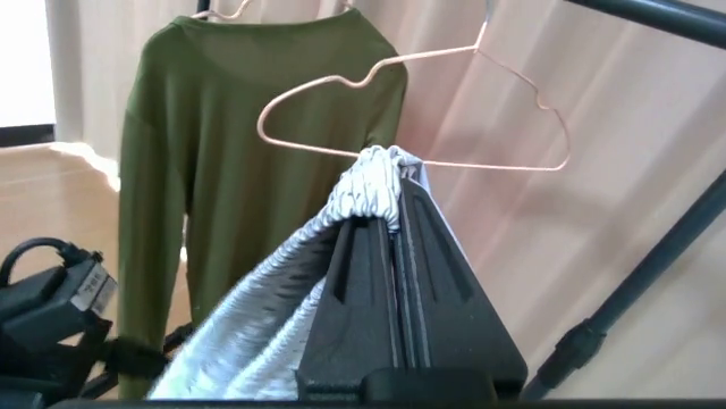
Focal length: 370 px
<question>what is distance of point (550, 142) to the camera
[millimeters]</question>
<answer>616 millimeters</answer>
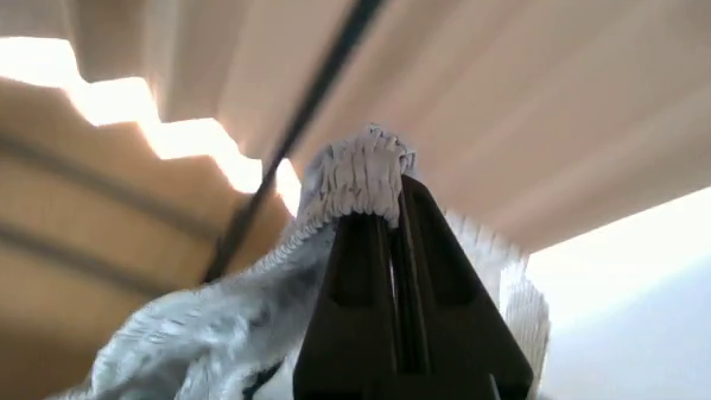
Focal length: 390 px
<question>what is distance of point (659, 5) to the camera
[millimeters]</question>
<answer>486 millimeters</answer>
